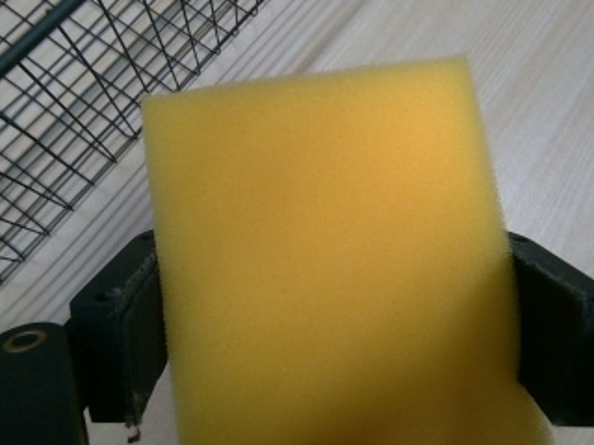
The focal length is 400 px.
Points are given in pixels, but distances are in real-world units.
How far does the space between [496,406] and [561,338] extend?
0.020 metres

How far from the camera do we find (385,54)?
191 millimetres

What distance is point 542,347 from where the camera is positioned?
0.074 meters

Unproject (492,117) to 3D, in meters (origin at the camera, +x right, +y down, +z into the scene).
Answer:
(0.092, -0.049, 0.190)

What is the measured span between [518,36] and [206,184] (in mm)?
195

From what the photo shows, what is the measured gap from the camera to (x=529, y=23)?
0.201 meters

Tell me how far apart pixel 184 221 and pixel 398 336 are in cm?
4.7

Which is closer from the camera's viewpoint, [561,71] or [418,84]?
[418,84]

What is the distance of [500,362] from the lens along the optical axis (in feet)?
0.262

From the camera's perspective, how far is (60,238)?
0.529ft

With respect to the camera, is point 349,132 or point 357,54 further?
point 357,54

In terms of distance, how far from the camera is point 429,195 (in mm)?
80

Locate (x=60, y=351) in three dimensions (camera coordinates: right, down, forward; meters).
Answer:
(-0.036, 0.019, 0.060)

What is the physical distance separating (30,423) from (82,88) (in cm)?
16.4

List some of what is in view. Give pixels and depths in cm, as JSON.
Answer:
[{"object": "sponge", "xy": [325, 251], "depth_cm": 7.8}]

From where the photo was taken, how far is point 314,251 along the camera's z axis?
7.7cm

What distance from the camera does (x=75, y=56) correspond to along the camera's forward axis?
0.174 meters

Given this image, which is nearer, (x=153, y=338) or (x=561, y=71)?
(x=153, y=338)
